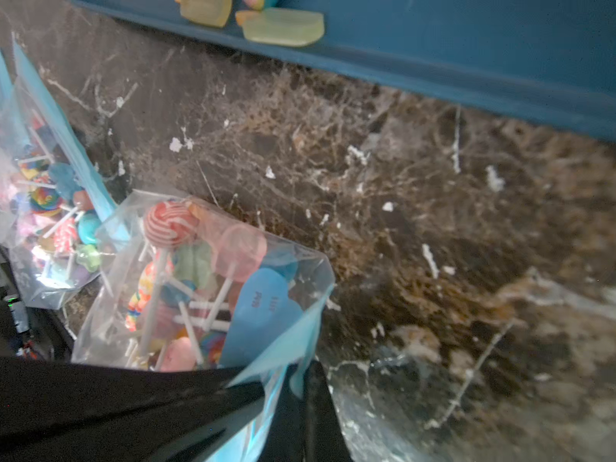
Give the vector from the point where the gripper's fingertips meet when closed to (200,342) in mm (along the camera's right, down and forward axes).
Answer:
(-43, -7, 10)

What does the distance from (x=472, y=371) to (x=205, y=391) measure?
8.5 centimetres

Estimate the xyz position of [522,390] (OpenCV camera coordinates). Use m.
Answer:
(0.061, 0.042, 0.075)

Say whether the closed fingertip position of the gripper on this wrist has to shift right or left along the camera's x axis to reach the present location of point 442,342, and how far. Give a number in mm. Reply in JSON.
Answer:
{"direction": "right", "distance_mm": 44}

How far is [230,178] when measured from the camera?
122mm

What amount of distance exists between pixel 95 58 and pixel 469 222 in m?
0.24

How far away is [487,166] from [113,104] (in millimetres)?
210

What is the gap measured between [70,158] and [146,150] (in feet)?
0.25

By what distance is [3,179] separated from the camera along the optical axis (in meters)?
0.23

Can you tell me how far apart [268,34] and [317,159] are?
0.137 ft

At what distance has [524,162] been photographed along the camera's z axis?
6.9 centimetres

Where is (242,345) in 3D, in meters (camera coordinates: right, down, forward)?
(-0.025, 0.041, 0.098)

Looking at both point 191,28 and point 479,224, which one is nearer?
point 479,224

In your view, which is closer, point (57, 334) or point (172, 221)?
point (172, 221)

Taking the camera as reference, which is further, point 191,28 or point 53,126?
point 53,126

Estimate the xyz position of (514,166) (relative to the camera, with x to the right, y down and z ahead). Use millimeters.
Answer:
(55, -16, 70)

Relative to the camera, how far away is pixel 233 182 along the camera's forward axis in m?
0.12

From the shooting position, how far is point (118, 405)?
7.0 centimetres

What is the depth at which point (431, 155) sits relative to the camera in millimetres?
79

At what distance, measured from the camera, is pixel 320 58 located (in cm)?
7.8

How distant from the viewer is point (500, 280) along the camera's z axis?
74 mm

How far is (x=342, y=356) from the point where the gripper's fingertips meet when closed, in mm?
17

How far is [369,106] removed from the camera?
86 millimetres

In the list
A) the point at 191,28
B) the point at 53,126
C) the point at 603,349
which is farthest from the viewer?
the point at 53,126

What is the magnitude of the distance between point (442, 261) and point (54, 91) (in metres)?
0.31

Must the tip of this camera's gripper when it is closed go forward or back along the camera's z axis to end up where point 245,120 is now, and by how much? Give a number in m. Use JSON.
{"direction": "forward", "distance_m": 0.018}

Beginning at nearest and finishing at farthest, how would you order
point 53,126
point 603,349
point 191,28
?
point 603,349, point 191,28, point 53,126
